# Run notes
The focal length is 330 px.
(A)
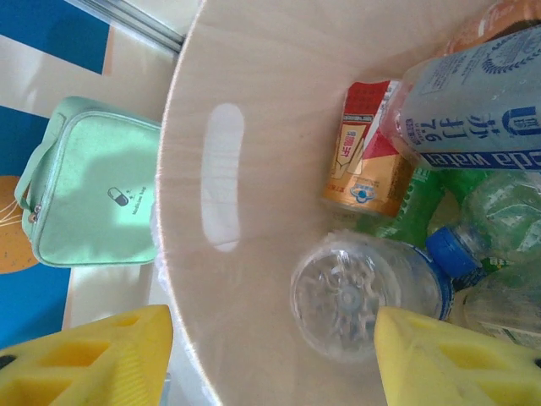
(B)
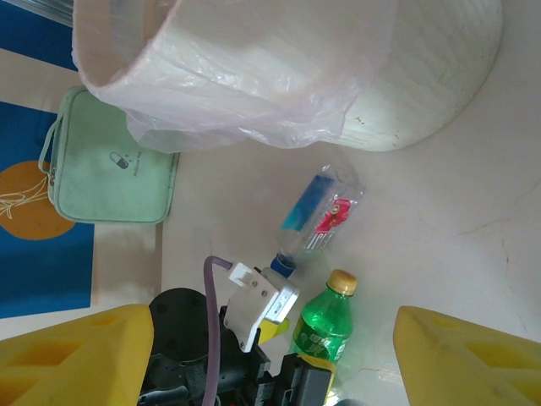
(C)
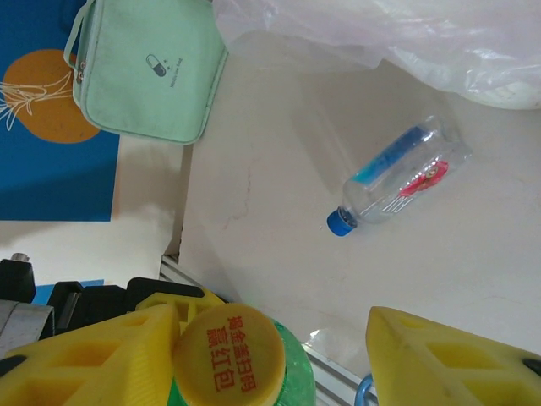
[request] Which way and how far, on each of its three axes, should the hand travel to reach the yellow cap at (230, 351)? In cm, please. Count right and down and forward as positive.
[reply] [-1.1, +0.1, -0.9]
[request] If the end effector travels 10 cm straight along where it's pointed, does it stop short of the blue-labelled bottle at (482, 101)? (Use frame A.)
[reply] no
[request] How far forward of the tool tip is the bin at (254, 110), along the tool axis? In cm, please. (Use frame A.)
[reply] 14.2
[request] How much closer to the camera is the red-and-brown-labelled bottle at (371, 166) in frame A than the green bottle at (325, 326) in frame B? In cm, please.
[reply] 13.4
